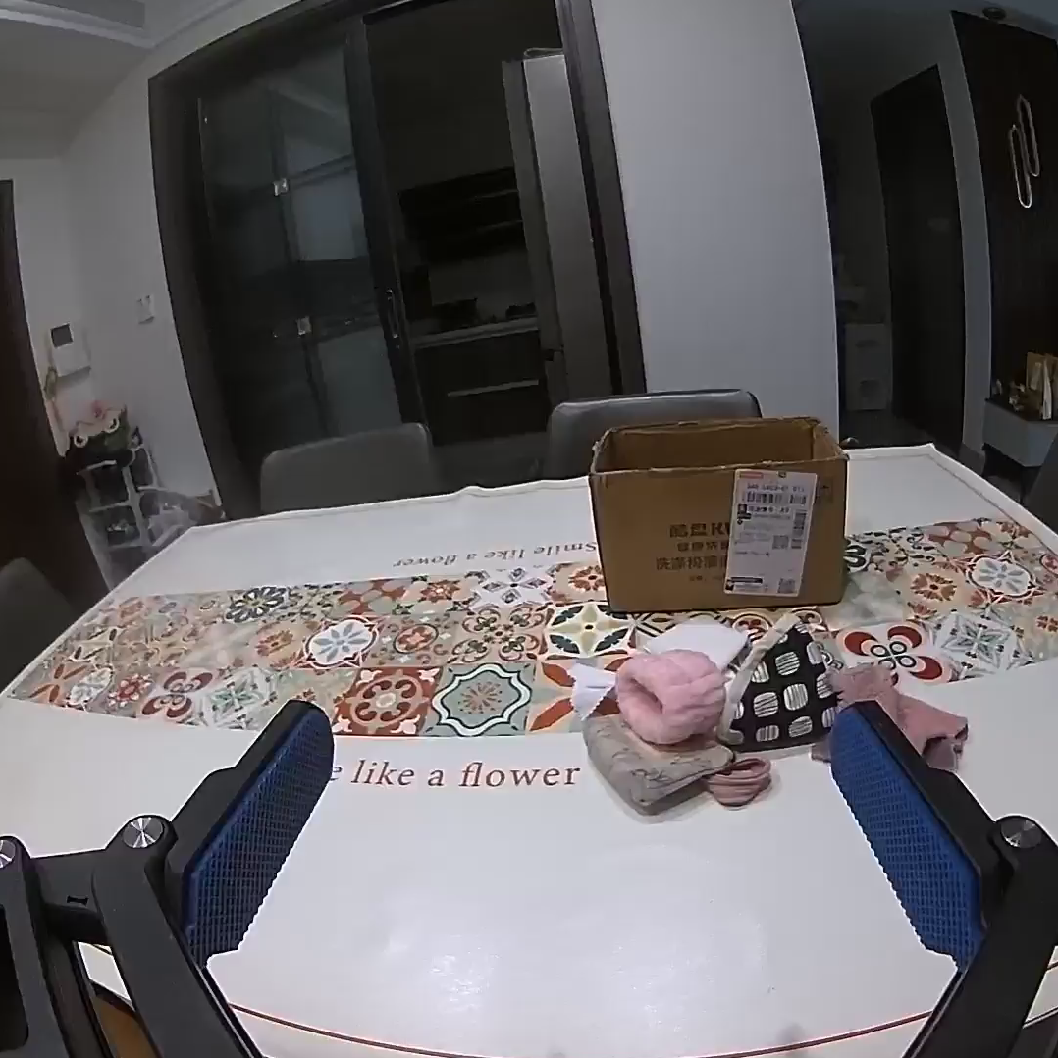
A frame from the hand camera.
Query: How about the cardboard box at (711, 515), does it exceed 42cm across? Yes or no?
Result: no
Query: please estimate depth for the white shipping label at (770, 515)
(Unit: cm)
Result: approx. 51.5cm
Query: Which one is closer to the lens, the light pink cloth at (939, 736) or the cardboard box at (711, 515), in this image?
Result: the light pink cloth
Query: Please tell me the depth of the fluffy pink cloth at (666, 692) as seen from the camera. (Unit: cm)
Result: approx. 37.9cm
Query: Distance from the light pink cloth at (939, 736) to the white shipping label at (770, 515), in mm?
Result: approx. 243mm
